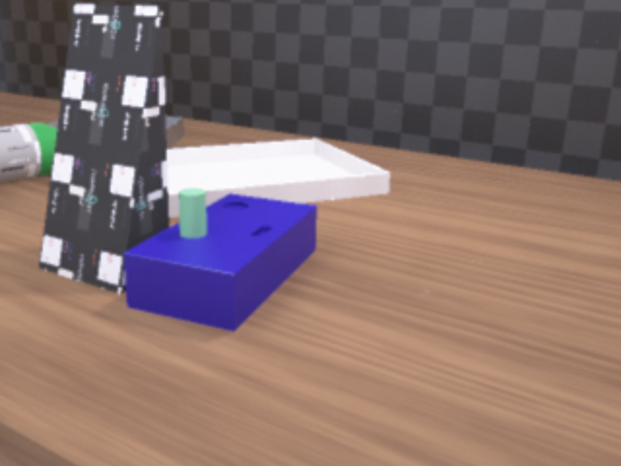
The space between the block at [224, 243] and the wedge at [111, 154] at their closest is 0.3 inches.
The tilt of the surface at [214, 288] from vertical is 0 degrees.
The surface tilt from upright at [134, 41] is 16 degrees.
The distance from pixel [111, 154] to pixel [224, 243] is 3.9 inches.
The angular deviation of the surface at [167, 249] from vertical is 90 degrees.
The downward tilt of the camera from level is 20 degrees.
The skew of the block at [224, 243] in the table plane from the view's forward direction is 19 degrees.
